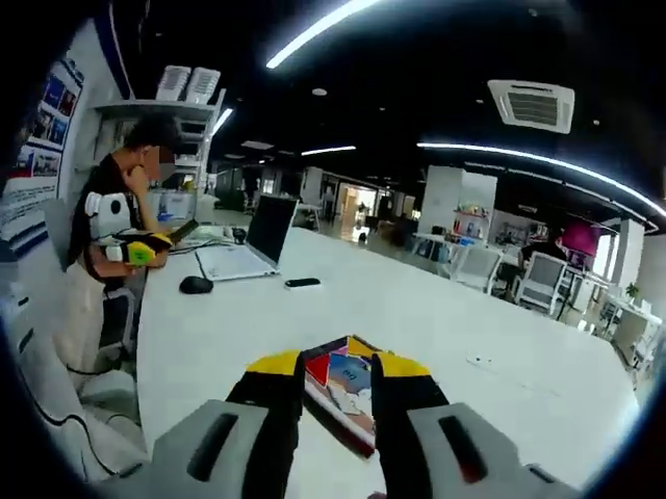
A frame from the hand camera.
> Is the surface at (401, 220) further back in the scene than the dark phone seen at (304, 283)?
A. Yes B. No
A.
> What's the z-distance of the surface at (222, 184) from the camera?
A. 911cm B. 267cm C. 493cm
C.
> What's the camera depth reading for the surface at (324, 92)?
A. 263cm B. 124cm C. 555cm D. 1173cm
A.
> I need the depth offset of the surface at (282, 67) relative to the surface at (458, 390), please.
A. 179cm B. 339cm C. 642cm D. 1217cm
A.
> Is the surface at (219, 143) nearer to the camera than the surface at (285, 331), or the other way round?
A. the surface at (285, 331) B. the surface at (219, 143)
A.
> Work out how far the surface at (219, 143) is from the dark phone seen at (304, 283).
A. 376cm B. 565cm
B.
